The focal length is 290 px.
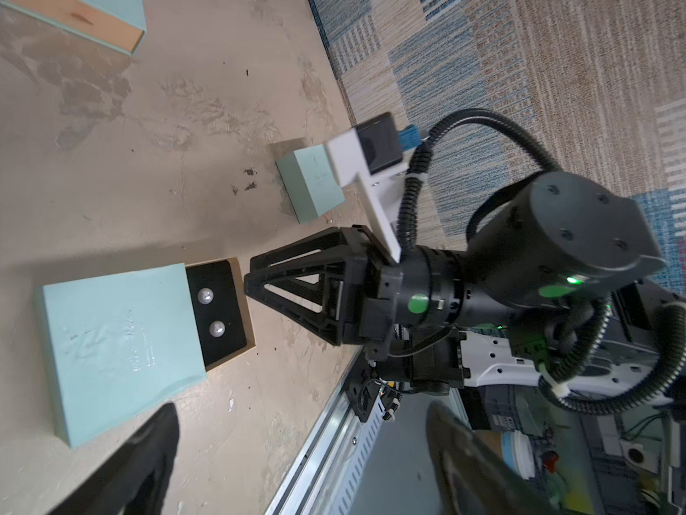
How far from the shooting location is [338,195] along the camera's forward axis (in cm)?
45.1

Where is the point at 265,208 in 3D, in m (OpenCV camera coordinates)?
(-0.101, -0.059, 0.358)

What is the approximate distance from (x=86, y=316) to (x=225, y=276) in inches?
4.45

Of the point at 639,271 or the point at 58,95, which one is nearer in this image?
the point at 639,271

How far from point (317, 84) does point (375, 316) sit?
0.48 m

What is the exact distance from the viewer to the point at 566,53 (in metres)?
0.50

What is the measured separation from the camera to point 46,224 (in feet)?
0.57

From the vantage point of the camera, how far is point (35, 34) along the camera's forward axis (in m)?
0.18

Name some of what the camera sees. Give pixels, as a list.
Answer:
- ribbed blk cable conduit (489, 117)

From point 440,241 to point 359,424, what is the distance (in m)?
0.42

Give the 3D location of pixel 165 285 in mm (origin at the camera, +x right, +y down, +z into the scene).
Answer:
(-132, 19, 199)

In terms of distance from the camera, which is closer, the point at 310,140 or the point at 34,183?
the point at 34,183

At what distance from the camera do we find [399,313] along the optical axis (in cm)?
20.7

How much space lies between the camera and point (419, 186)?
19.2 centimetres

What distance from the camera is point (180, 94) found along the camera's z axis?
0.919 ft

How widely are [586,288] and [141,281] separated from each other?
0.881ft

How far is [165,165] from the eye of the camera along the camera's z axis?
0.25 m
